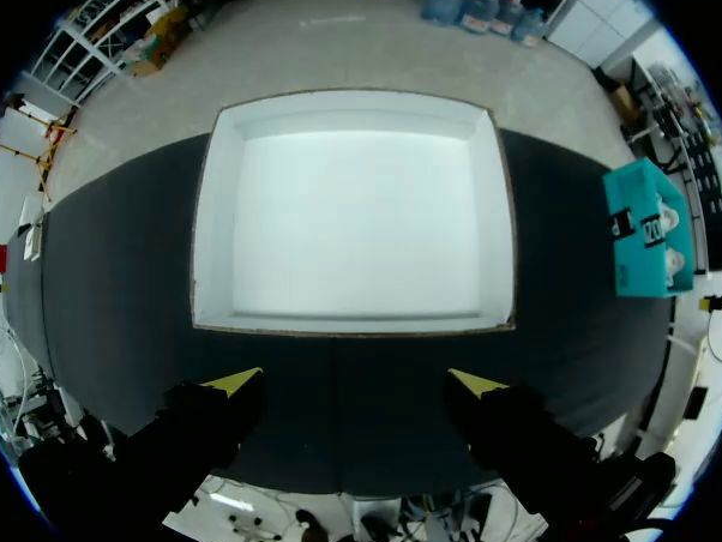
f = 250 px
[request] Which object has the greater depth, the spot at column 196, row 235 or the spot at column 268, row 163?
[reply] spot at column 268, row 163
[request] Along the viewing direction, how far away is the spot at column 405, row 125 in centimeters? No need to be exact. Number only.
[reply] 34
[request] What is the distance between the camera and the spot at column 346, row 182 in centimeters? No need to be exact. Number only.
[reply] 35
